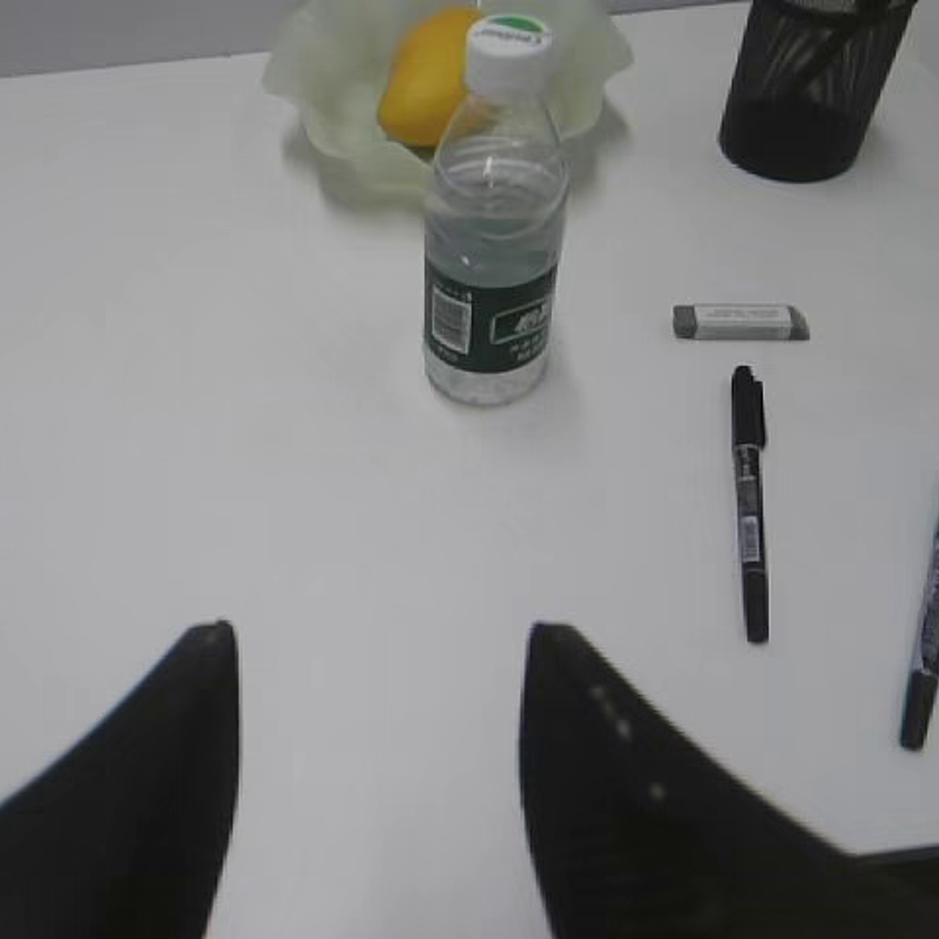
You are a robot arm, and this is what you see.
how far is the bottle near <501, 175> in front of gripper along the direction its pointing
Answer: 275 mm
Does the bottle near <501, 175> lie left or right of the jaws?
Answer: right
